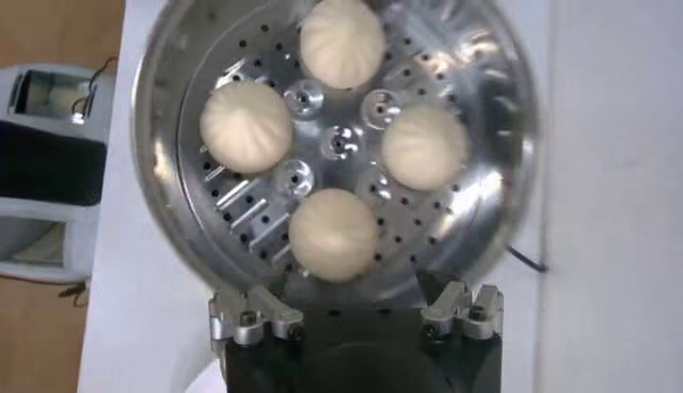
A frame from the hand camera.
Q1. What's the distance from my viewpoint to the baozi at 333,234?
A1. 26.5 centimetres.

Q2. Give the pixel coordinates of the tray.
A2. 342,139

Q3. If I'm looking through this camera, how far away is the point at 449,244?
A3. 31.1 centimetres.

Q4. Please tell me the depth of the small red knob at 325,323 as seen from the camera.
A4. Not visible.

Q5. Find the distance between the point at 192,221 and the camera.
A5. 28.3 centimetres.

